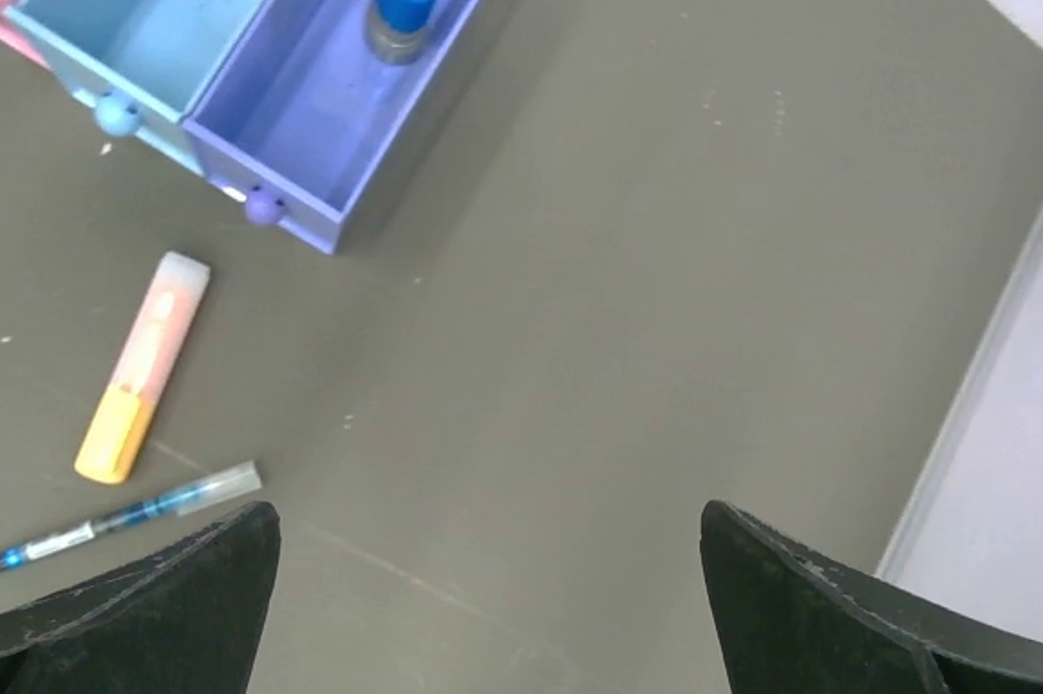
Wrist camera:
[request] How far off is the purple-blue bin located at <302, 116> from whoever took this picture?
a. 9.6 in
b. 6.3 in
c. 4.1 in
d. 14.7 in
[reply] d
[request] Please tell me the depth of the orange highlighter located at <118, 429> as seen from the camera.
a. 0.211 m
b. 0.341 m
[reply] b
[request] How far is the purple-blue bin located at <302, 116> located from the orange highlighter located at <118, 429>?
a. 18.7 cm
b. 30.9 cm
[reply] a
